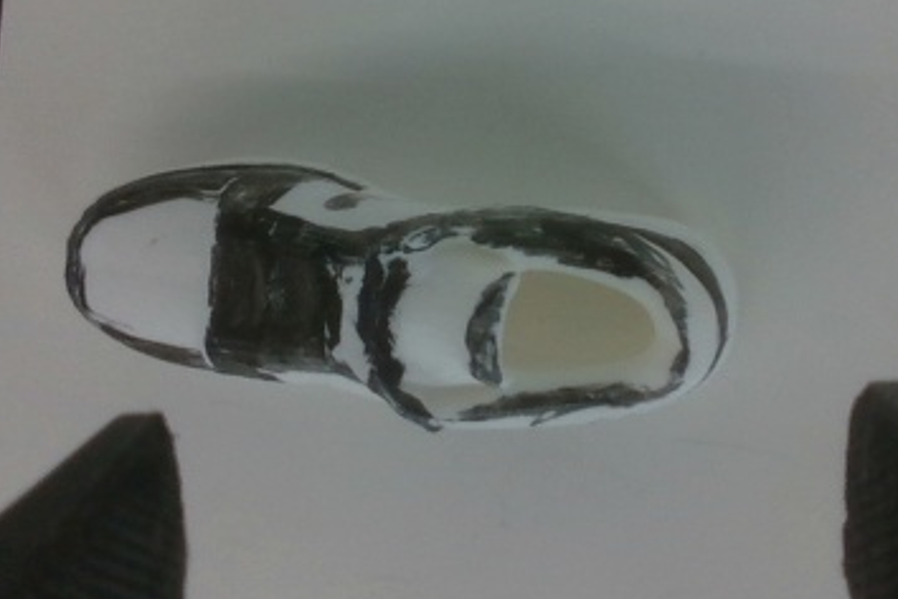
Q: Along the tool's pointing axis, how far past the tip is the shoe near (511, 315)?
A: Approximately 4.6 inches.
